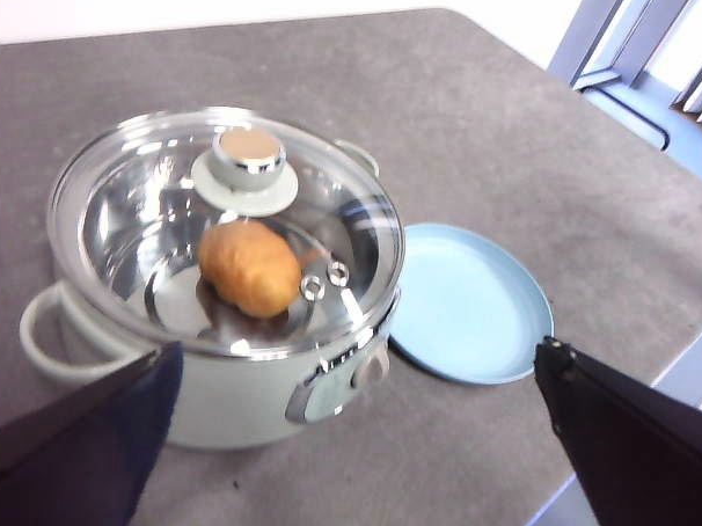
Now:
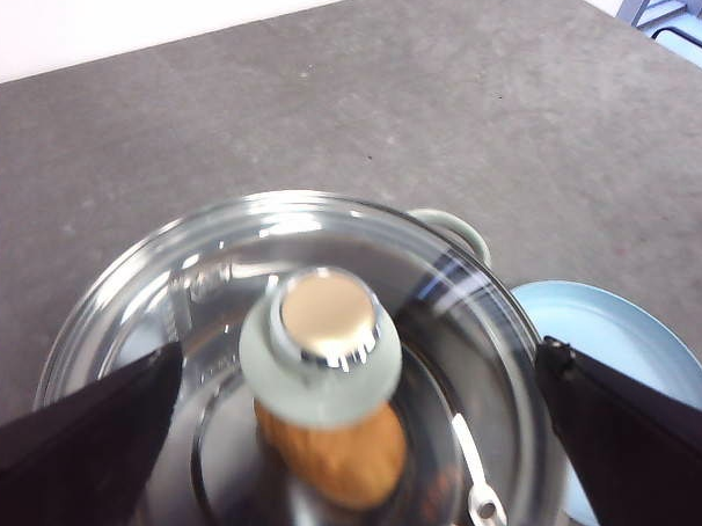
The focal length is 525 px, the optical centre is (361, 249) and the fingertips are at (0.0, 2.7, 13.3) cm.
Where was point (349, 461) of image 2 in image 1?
[260, 272]
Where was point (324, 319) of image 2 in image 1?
[248, 152]
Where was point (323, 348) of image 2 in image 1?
[245, 161]
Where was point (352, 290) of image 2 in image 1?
[269, 140]
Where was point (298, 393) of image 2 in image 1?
[226, 196]
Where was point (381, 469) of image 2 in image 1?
[282, 284]
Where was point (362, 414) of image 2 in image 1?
[266, 211]
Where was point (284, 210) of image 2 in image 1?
[232, 123]
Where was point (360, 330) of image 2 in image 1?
[270, 158]
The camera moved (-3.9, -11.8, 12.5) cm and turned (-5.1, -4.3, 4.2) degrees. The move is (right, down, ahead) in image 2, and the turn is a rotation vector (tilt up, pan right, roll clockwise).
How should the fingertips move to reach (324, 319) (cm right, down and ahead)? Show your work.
Match in image 1: (248, 152)
Lens distortion: small
With the camera's turn undone = (248, 152) rotated by (5.1, 4.3, -4.2) degrees = (278, 112)
Parallax in y = 112 - 319 = -207 px
Pixels from centre = 112 - 249 = -137 px
Depth = (focal length * move down - pixels from centre * move ahead) / parallax = (525 * (-11.8) - (-137) * 12.5) / (-207) = (-6195 - (-1712.5)) / (-207) = -4482.5 / (-207) = 21.7 cm
Right of the camera = (x - centre x) * depth / focal length = (324 - 361) * 21.7 / 525 = -1.5 cm
Down from the camera = (y - centre y) * depth / focal length = (319 - 249) * 21.7 / 525 = 2.9 cm
From the fingertips = (right, down, depth) - fingertips = (-1.5, 2.9, 21.7) - (0.0, 2.7, 13.3) = (-1.5, 0.2, 8.4) cm
Between the fingers? no
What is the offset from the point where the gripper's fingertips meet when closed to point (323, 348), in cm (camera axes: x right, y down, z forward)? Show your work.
Match in image 1: (245, 161)
Lens distortion: small
With the camera's turn undone = (245, 161) rotated by (5.1, 4.3, -4.2) degrees = (276, 121)
Parallax in y = 121 - 348 = -227 px
Pixels from centre = 121 - 249 = -128 px
Depth = (focal length * move down - pixels from centre * move ahead) / parallax = (525 * (-11.8) - (-128) * 12.5) / (-227) = (-6195 - (-1600)) / (-227) = -4595 / (-227) = 20.2 cm
Right of the camera = (x - centre x) * depth / focal length = (323 - 361) * 20.2 / 525 = -1.5 cm
Down from the camera = (y - centre y) * depth / focal length = (348 - 249) * 20.2 / 525 = 3.8 cm
From the fingertips = (right, down, depth) - fingertips = (-1.5, 3.8, 20.2) - (0.0, 2.7, 13.3) = (-1.5, 1.1, 6.9) cm
Between the fingers? no
